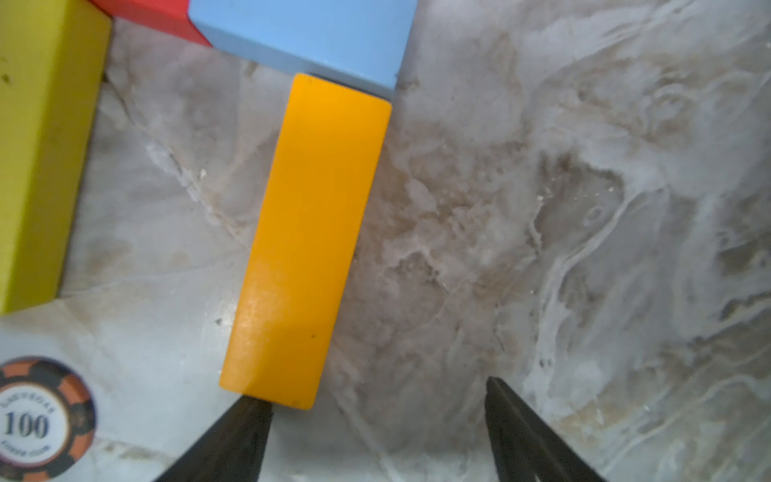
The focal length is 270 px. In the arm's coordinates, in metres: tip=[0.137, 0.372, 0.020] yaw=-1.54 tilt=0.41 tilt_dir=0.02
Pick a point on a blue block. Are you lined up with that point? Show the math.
Blue block: at (338, 41)
Spot straight below the gripper: (381, 386)
Error right in the picture ~ -0.013 m
Error up in the picture ~ 0.103 m
Picture right, in the arm's axes = (cos(yaw), sin(yaw)) = (cos(-1.54), sin(-1.54)) = (0.031, -1.000)
Picture up, in the arm's axes = (-sin(yaw), cos(yaw)) = (1.000, 0.031)
Move = error right * picture right + error up * picture up = -0.013 * (0.031, -1.000) + 0.103 * (1.000, 0.031) = (0.103, 0.016) m
Target = tip + move = (0.137, 0.372) + (0.103, 0.016) = (0.240, 0.388) m
Length of the move = sqrt(0.103**2 + 0.016**2) = 0.104 m
Lined up (within 0.02 m)? 0.104 >= 0.02, so no
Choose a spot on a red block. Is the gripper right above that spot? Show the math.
Red block: at (178, 24)
Spot straight below the gripper: (381, 386)
Error right in the picture ~ -0.060 m
Error up in the picture ~ 0.109 m
Picture right, in the arm's axes = (cos(yaw), sin(yaw)) = (cos(-1.54), sin(-1.54)) = (0.031, -1.000)
Picture up, in the arm's axes = (-sin(yaw), cos(yaw)) = (1.000, 0.031)
Move = error right * picture right + error up * picture up = -0.060 * (0.031, -1.000) + 0.109 * (1.000, 0.031) = (0.107, 0.063) m
Target = tip + move = (0.137, 0.372) + (0.107, 0.063) = (0.244, 0.435) m
Length of the move = sqrt(0.107**2 + 0.063**2) = 0.124 m
Lined up (within 0.02 m)? 0.124 >= 0.02, so no
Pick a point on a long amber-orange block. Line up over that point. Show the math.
Long amber-orange block: at (335, 121)
Spot straight below the gripper: (381, 386)
Error right in the picture ~ -0.013 m
Error up in the picture ~ 0.082 m
Picture right, in the arm's axes = (cos(yaw), sin(yaw)) = (cos(-1.54), sin(-1.54)) = (0.031, -1.000)
Picture up, in the arm's axes = (-sin(yaw), cos(yaw)) = (1.000, 0.031)
Move = error right * picture right + error up * picture up = -0.013 * (0.031, -1.000) + 0.082 * (1.000, 0.031) = (0.082, 0.016) m
Target = tip + move = (0.137, 0.372) + (0.082, 0.016) = (0.219, 0.388) m
Length of the move = sqrt(0.082**2 + 0.016**2) = 0.084 m
Lined up already (within 0.02 m)? 0.084 >= 0.02, so no
